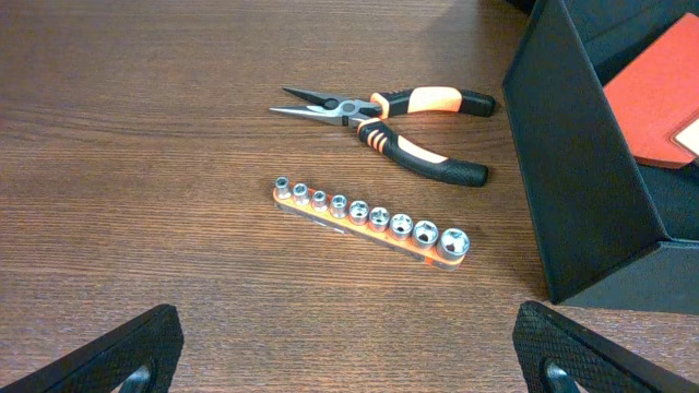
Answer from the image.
1. wrist cam says up or down from the gripper's centerline for the pliers at (341, 110)? Tell me briefly.
Up, toward the pliers at (341, 110).
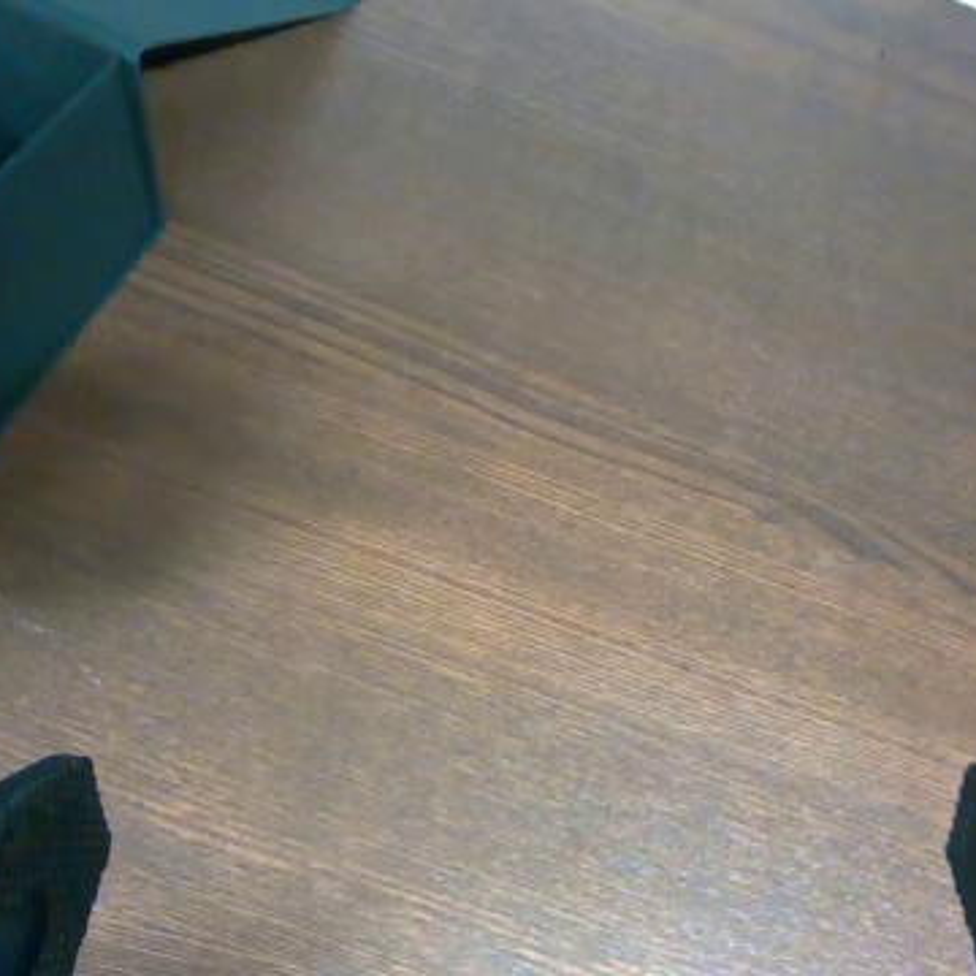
2. wrist cam says up or down from the gripper's centerline for the box at (20, 161)? Tell me briefly.
Up, toward the box at (20, 161).
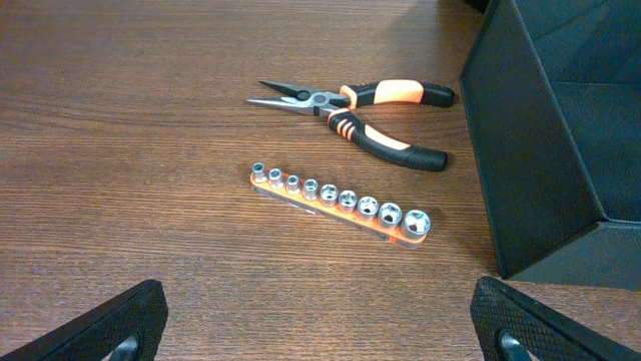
3. wrist cam says up or down from the gripper's centerline for the pliers at (312, 101)? Tell me briefly.
Up, toward the pliers at (312, 101).
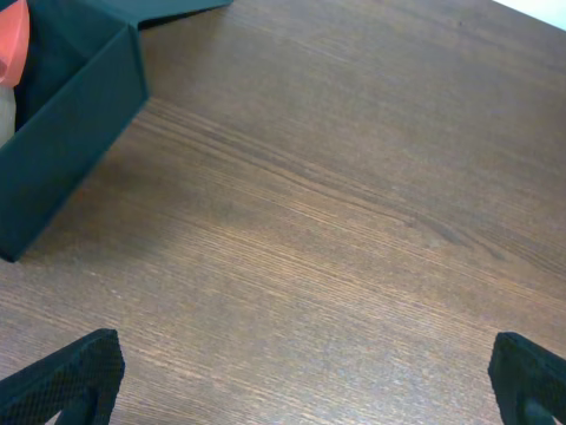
4. wrist cam says up or down from the gripper's centerline for the box at (79, 99)? Tell me briefly.
Up, toward the box at (79, 99).
